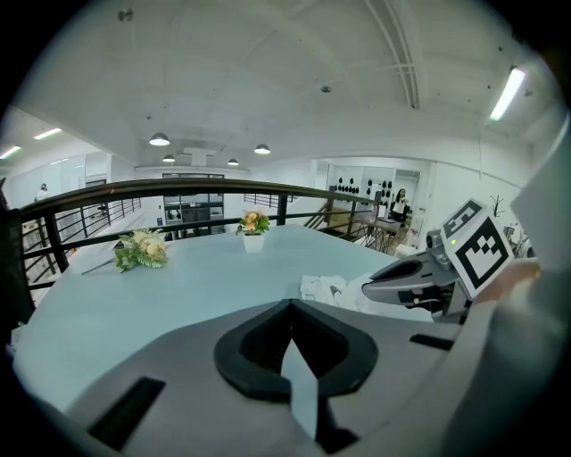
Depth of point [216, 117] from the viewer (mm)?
3045 millimetres
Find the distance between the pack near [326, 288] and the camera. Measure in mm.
228 millimetres
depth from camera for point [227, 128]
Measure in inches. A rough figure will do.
147 inches
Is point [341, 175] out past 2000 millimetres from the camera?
yep
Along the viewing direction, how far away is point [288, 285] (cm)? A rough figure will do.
31 centimetres
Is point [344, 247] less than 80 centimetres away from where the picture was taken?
yep
